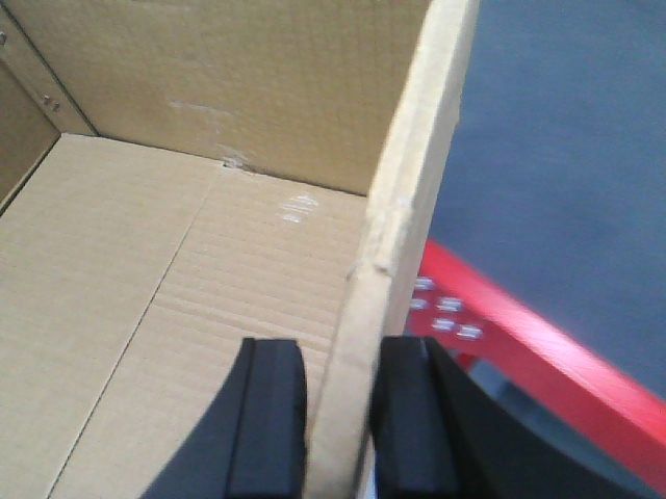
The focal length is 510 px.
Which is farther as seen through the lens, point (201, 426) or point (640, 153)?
point (640, 153)

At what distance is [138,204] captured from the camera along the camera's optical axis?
35.9 cm

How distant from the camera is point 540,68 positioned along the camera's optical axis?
66.5 centimetres

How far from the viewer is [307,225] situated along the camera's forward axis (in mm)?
336

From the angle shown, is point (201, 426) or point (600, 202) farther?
point (600, 202)

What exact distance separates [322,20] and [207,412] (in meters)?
0.20

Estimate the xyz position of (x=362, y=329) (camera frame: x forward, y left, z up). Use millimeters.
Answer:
(92, -5, -17)

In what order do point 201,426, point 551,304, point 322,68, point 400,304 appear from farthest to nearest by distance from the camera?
point 551,304 > point 322,68 > point 400,304 > point 201,426

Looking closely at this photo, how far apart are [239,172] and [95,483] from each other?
0.20 meters

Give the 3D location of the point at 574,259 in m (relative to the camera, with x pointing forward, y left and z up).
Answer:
(0.499, -0.233, -0.026)

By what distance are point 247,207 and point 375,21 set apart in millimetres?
161

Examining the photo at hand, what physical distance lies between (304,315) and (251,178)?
4.38 inches

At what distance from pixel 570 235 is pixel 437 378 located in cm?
47.6

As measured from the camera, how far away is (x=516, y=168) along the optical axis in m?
0.57

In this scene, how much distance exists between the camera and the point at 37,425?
0.28 m

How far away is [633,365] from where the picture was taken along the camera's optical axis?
44.6 cm

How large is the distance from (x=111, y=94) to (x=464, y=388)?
0.34 metres

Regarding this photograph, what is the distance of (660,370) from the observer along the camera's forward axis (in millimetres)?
438

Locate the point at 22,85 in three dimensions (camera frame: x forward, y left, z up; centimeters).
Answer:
(35.7, 21.3, 10.1)

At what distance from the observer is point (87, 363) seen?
302mm

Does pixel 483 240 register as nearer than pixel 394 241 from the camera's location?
No

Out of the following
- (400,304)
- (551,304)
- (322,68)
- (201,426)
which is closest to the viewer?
(201,426)

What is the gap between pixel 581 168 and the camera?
561 millimetres
